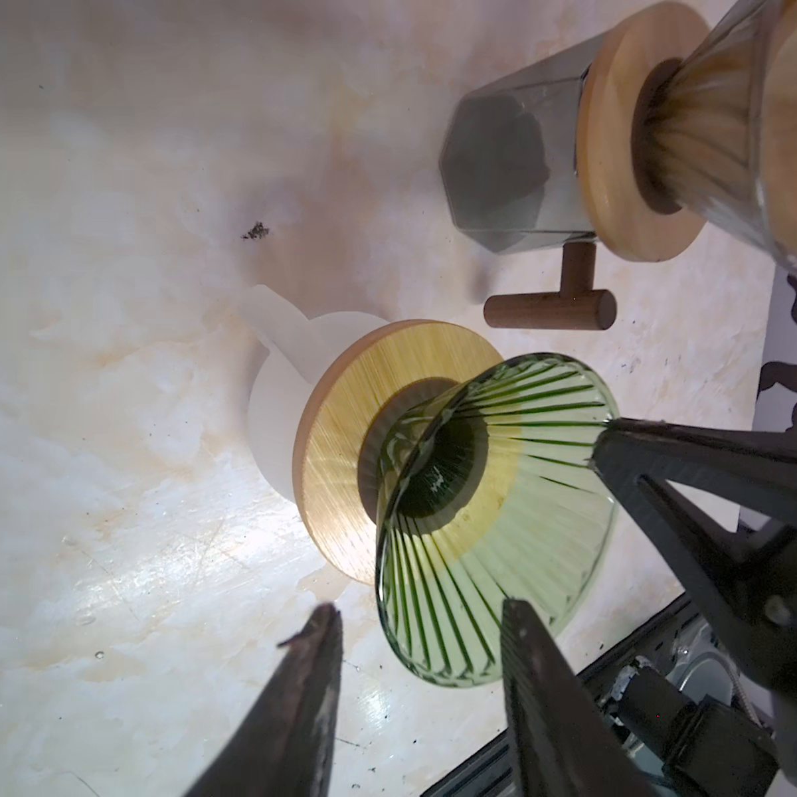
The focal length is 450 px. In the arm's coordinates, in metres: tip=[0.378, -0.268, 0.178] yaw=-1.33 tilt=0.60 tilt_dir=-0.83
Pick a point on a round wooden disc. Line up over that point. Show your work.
Round wooden disc: pixel (408, 353)
Going straight down, the gripper lands at: (309, 506)
Offset right in the picture: about 0.037 m
Offset up in the picture: about 0.046 m
Picture right, in the arm's axes = (cos(yaw), sin(yaw)) = (cos(-1.33), sin(-1.33)) = (0.238, -0.971)
Picture up, in the arm's axes = (-sin(yaw), cos(yaw)) = (0.971, 0.238)
Move = offset right * picture right + offset up * picture up = 0.037 * (0.238, -0.971) + 0.046 * (0.971, 0.238) = (0.053, -0.025) m
New position = tip + move = (0.378, -0.268) + (0.053, -0.025) = (0.431, -0.293) m
Distance to move = sqrt(0.053^2 + (-0.025)^2) = 0.059 m
Lined up already (within 0.02 m)? 0.059 >= 0.02, so no
